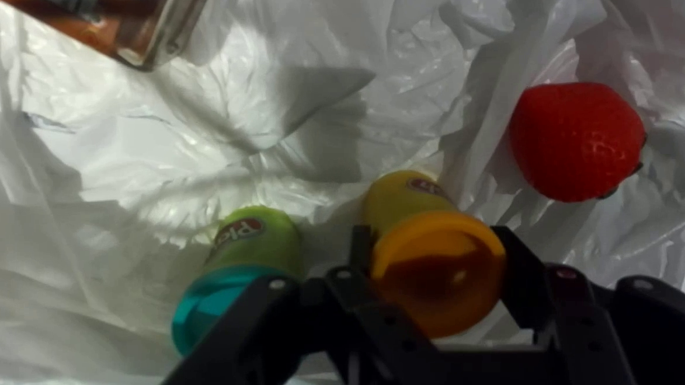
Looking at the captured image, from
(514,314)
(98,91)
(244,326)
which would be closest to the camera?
(244,326)

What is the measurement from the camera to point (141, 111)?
0.538 feet

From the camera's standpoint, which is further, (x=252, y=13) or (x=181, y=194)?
(x=181, y=194)

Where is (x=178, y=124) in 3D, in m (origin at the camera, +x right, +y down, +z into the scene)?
(-0.062, -0.026, 0.164)

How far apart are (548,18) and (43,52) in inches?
6.99

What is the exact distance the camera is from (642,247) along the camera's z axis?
16.2cm

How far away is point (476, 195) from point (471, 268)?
45mm

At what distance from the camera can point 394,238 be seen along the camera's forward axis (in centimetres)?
13.8

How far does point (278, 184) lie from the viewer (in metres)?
0.177

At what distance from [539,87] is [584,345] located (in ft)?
0.340

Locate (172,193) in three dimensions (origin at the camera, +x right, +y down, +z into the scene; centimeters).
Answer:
(-7.1, 0.1, 18.0)

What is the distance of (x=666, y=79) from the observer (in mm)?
151

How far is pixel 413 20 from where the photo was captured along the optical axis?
149 millimetres

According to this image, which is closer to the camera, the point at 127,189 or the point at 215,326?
the point at 215,326

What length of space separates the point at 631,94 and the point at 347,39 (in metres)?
0.108

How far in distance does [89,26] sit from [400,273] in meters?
0.117

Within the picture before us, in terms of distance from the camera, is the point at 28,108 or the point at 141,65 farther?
the point at 28,108

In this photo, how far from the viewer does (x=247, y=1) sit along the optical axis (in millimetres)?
143

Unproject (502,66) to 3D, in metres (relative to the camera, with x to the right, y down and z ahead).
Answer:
(0.060, -0.047, 0.159)

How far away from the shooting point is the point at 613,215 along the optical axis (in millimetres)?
168

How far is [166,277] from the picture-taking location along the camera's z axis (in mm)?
198

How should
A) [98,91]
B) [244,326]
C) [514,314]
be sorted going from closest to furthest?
[244,326] < [514,314] < [98,91]

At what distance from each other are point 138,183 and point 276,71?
76mm
